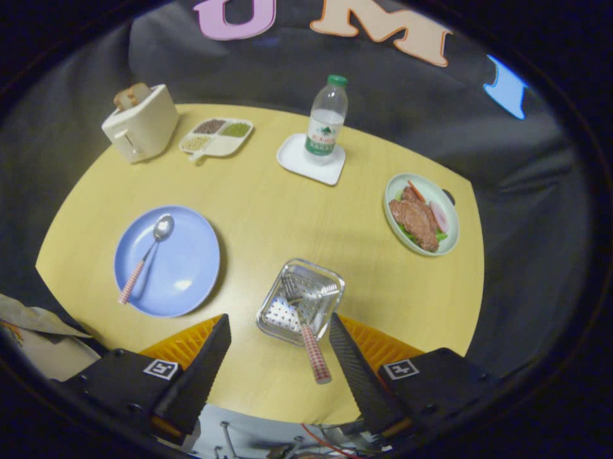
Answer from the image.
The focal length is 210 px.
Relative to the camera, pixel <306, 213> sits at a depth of 37.8 centimeters.
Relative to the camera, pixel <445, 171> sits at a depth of 48.8 centimeters.
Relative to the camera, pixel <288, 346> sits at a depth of 27.5 centimeters.
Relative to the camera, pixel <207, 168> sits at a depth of 39.8 centimeters.
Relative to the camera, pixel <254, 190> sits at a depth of 38.6 centimeters.
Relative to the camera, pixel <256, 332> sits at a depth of 28.0 centimeters.
